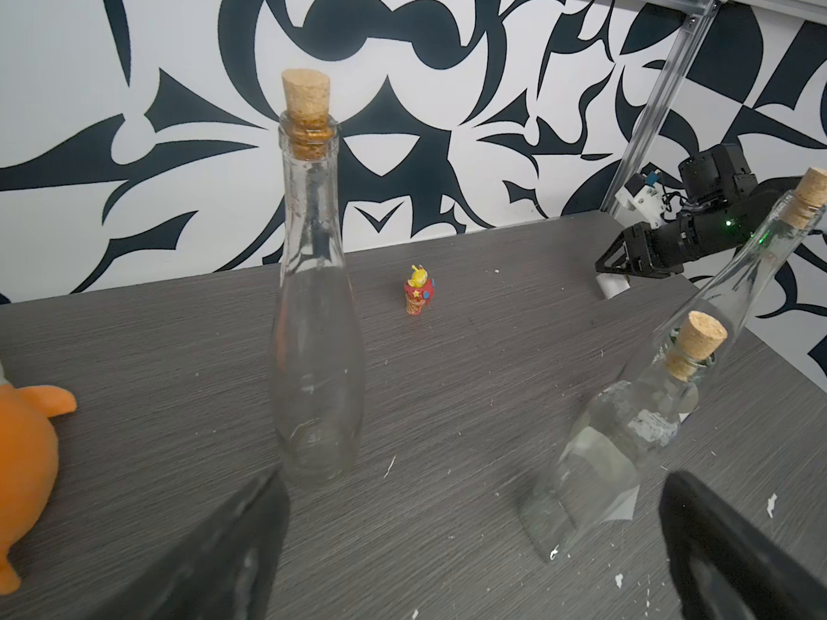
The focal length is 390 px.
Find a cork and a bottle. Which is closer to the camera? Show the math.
Cork: pixel (704, 334), depth ~ 22.3 cm
Bottle: pixel (317, 378), depth ~ 28.2 cm
Comparison: 22.3 < 28.2
Closer to the camera: cork
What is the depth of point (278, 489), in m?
0.094
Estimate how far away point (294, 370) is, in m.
0.275
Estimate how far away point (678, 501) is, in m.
0.089
